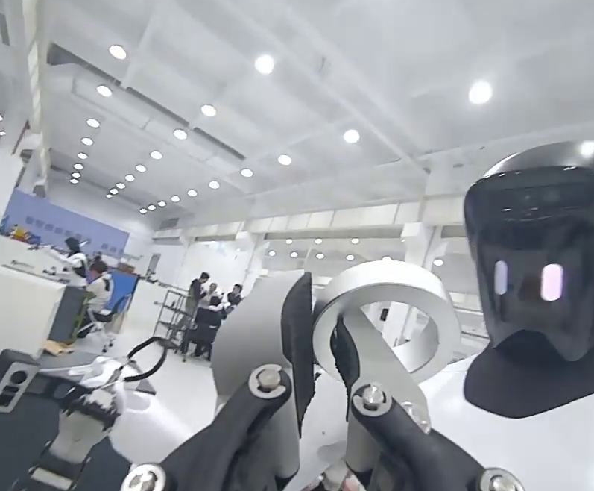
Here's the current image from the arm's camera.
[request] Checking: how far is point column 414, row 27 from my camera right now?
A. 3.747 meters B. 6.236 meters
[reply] A
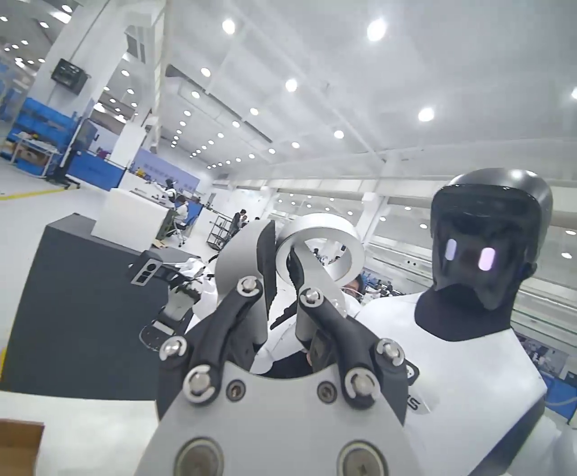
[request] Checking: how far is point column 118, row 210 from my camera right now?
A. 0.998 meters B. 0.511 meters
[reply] A
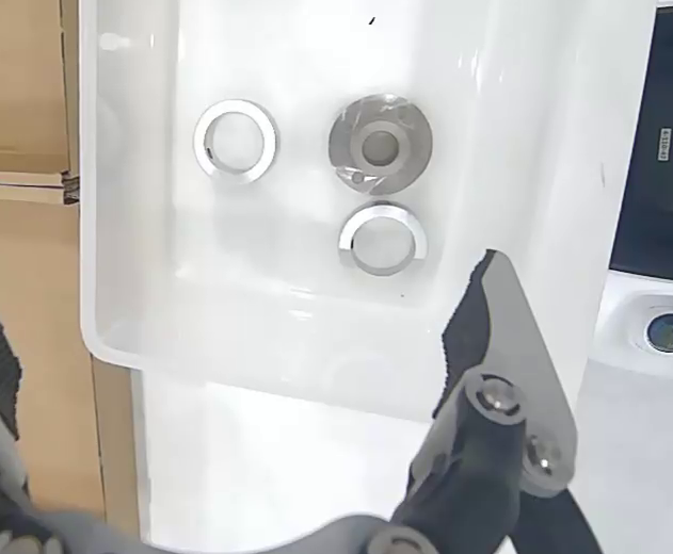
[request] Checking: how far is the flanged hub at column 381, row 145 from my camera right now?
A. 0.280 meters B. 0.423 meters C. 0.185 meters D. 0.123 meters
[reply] A
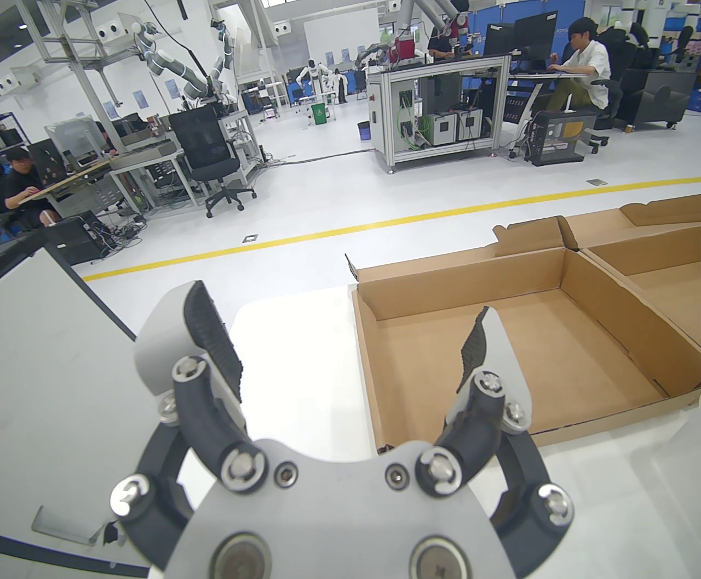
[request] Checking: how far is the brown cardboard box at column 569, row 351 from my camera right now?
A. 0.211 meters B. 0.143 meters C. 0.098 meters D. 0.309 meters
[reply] D
